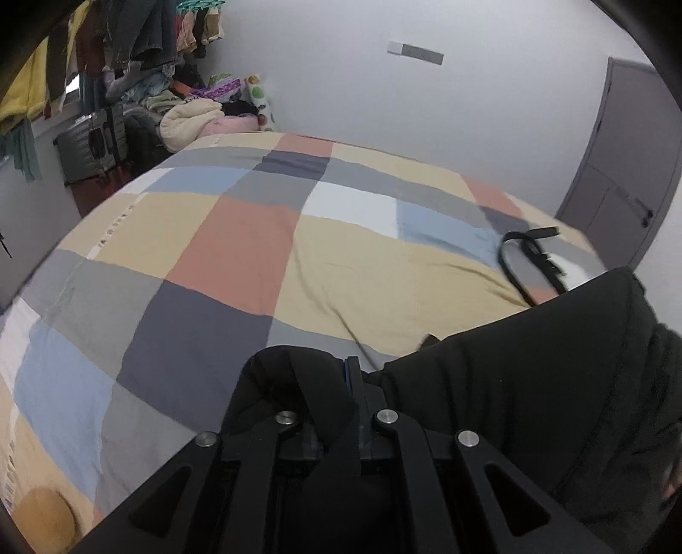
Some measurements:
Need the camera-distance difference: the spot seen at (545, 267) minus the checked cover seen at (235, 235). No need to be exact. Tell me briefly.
I'd say 6 centimeters.
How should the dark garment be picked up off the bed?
Grip a thick fold of the fabric and lift slowly so it doesn't drag the bedding along.
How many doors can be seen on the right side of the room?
There is one door on the right.
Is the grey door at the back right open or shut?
It is shut.
